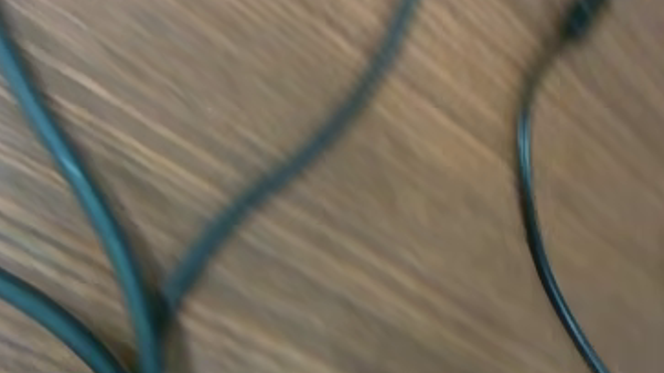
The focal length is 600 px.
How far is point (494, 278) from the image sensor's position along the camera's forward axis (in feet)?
0.528

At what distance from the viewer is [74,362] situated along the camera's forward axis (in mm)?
104

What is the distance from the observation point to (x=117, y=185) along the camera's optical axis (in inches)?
4.42

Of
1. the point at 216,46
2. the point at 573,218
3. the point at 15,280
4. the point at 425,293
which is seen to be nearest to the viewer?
the point at 15,280

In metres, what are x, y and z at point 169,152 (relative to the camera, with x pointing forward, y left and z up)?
(0.119, 0.033, 0.007)

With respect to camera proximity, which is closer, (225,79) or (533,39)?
(225,79)

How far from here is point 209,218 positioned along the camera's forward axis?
12.1 cm

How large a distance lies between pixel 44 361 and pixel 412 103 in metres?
0.102

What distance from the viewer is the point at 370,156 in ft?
0.474

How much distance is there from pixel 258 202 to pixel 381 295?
38 millimetres

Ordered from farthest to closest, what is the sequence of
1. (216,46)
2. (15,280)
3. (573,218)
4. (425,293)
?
(573,218) > (425,293) > (216,46) > (15,280)

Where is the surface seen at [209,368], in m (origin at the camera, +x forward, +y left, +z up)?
(0.116, 0.024, -0.036)

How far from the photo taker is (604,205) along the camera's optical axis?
0.625 feet

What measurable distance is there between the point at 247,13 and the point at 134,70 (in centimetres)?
3.0

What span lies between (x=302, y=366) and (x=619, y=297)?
0.378ft

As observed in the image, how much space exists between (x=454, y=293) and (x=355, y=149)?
46mm

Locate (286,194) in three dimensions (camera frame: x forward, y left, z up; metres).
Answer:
(0.131, 0.010, -0.002)

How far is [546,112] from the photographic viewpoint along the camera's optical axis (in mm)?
181

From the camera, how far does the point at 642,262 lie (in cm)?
19.8

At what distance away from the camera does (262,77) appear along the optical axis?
13.2 cm

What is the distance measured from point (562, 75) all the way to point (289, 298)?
11.7 cm

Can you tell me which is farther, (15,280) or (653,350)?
(653,350)

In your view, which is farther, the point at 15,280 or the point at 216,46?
the point at 216,46
